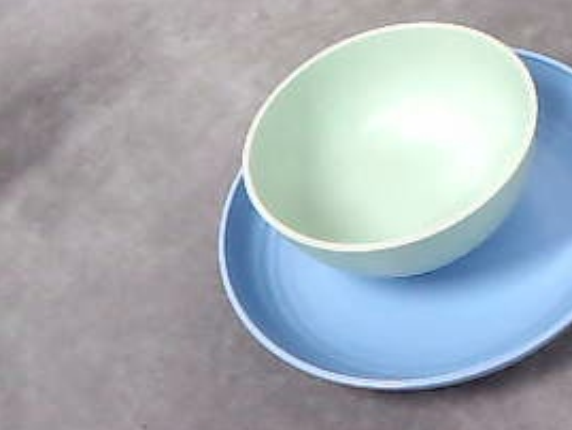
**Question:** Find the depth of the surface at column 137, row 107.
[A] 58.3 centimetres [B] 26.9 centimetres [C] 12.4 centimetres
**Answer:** A

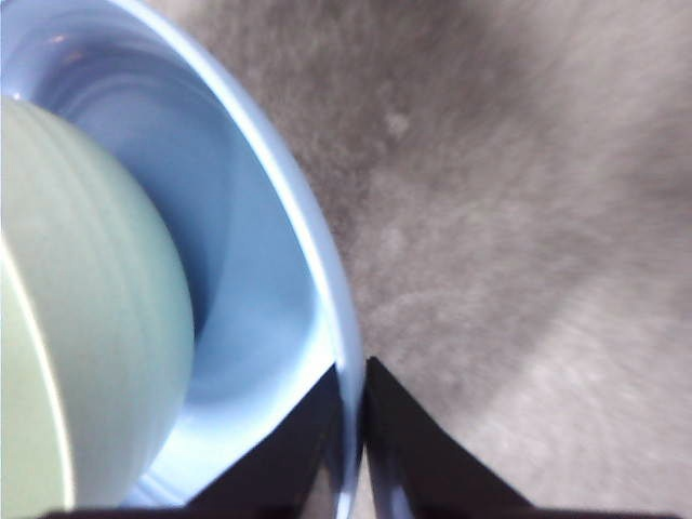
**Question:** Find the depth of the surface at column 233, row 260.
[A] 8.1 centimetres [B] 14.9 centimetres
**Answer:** B

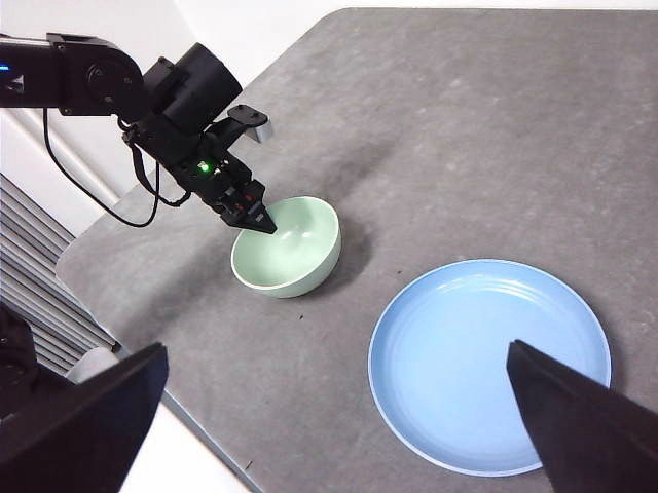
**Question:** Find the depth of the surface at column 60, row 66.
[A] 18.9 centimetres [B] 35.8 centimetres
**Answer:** B

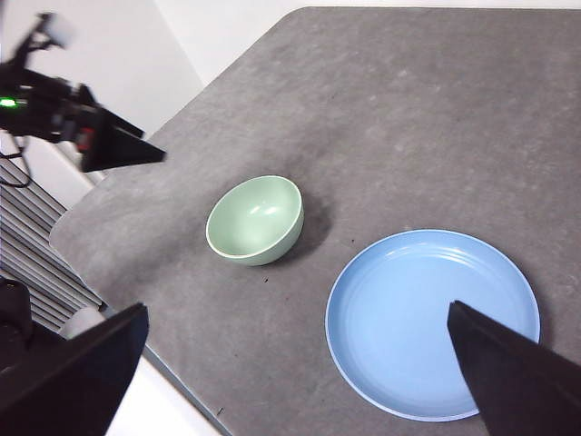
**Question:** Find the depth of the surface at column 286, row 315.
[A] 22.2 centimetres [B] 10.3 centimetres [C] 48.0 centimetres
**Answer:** C

